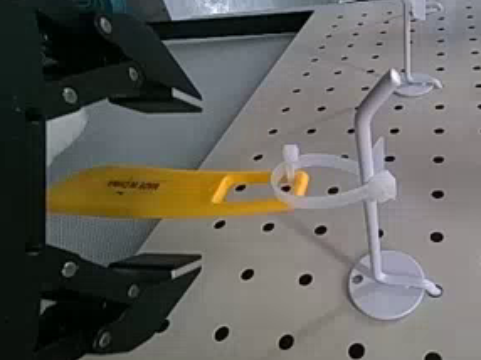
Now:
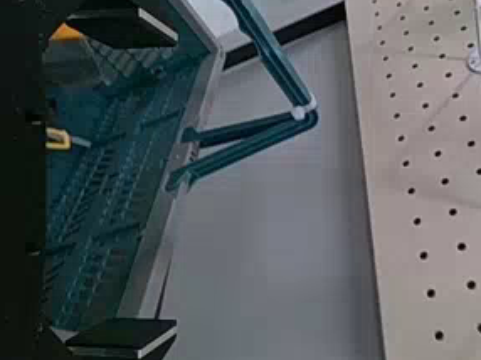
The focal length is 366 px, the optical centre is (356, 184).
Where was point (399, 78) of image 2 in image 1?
[314, 78]
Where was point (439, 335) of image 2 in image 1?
out of view
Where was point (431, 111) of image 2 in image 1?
[322, 116]
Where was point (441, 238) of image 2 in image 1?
[231, 255]
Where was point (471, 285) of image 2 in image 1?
[222, 334]
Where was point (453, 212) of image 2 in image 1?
[268, 228]
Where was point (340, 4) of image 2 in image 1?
[308, 12]
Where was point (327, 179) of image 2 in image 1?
[181, 159]
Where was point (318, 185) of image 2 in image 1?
[167, 163]
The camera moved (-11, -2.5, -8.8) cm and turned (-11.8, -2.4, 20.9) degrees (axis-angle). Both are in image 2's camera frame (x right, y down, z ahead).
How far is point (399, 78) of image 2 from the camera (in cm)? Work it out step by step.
In image 1: (314, 78)
Lens distortion: small
Without the rotation = (314, 78) rotated by (11.8, 2.4, -20.9) degrees = (275, 14)
Parallax in x = 275 - 399 = -124 px
Pixels from centre = 275 - 356 = -81 px
Depth = (focal length * move right - pixels from centre * move ahead) / parallax = (366 * (-11) - (-81) * (-8.8)) / (-124) = (-4026 - 712.8) / (-124) = -4738.8 / (-124) = 38.2 cm
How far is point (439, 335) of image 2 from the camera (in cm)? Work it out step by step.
In image 1: out of view, so can't triangulate
Estimated depth ~ 24.8 cm
